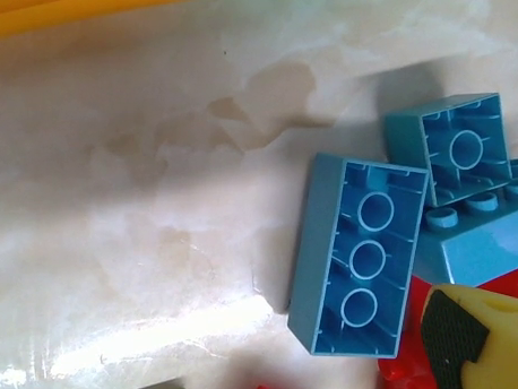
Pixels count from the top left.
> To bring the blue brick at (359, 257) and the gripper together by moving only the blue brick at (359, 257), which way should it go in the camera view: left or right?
left
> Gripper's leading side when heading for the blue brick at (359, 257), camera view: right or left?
right
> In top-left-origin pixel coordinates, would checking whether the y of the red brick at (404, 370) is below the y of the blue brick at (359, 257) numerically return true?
no
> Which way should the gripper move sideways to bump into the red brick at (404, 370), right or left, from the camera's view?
right
